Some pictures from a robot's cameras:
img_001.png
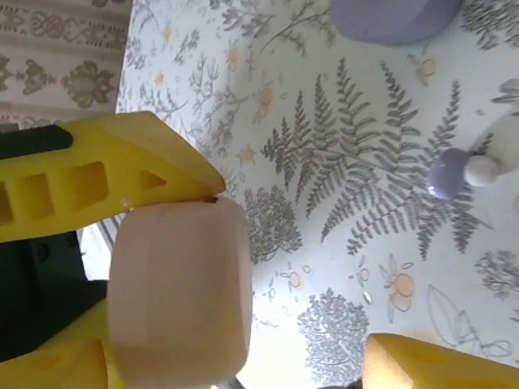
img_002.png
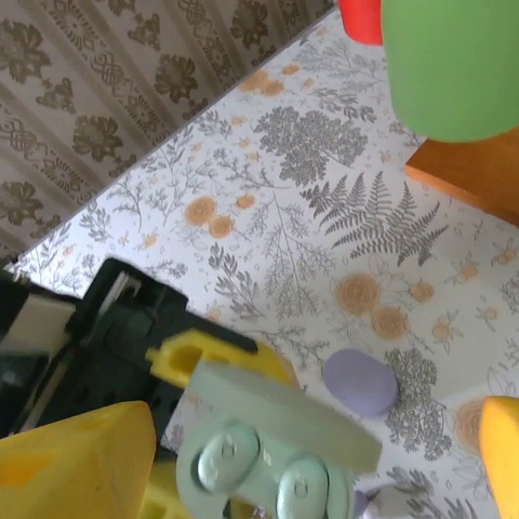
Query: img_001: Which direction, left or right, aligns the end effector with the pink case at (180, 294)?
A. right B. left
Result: B. left
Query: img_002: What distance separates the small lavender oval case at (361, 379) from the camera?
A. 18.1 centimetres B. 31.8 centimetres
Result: B. 31.8 centimetres
